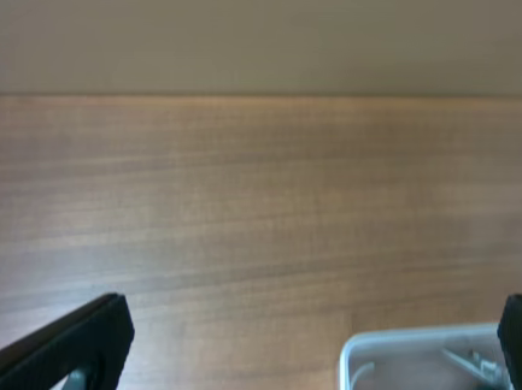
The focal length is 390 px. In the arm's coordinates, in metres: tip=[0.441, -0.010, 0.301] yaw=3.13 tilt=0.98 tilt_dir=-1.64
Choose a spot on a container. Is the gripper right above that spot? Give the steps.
Container: pixel (392, 360)
Spot straight below the gripper: (285, 376)
Gap right in the picture ≈ 0.104 m
Gap up in the picture ≈ 0.016 m
Picture right, in the arm's axes = (cos(yaw), sin(yaw)) = (cos(3.13), sin(3.13)) = (-1.000, 0.012)
Picture up, in the arm's axes = (-sin(yaw), cos(yaw)) = (-0.012, -1.000)
Move = gap right × picture right + gap up × picture up = 0.104 × (-1.000, 0.012) + 0.016 × (-0.012, -1.000) = (-0.104, -0.015) m
Goal = tip + move = (0.441, -0.010) + (-0.104, -0.015) = (0.337, -0.025) m
Length of the move = √((-0.104)² + (-0.015)²) = 0.105 m
Lined up (within 0.02 m)? 0.105 ≥ 0.02, so no
